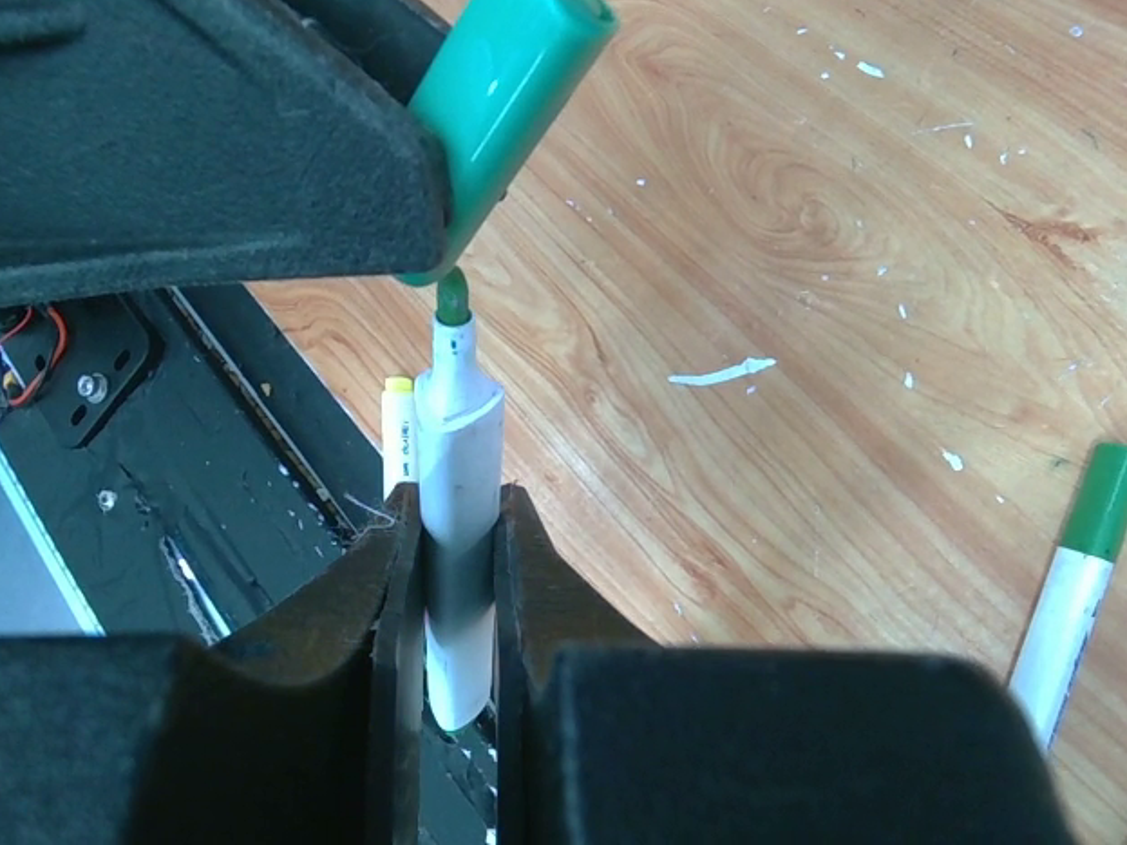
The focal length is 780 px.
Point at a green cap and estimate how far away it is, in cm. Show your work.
Position in the image: (1120, 464)
Edge pixels: (1087, 553), (1125, 446)
Size in pixels = sqrt((1125 - 1087)^2 + (553 - 446)^2) = 114 px
Actual size: about 3.0 cm
Distance from the camera = focal length * actual size / size in pixels = 780 * 3.0 / 114 = 20.5 cm
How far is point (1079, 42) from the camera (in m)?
0.223
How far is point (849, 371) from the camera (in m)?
0.238
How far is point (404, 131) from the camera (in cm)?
6.5
